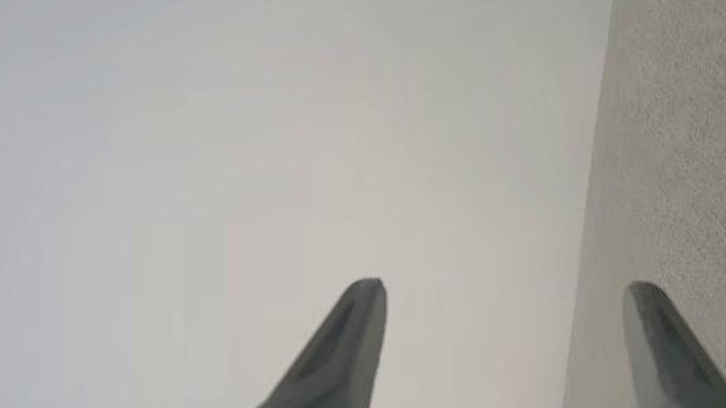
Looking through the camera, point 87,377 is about 69.7 cm away.
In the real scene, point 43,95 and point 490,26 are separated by 39.0 cm, point to point.
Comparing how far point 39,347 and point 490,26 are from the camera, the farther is point 39,347.
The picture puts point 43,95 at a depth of 58.0 cm.
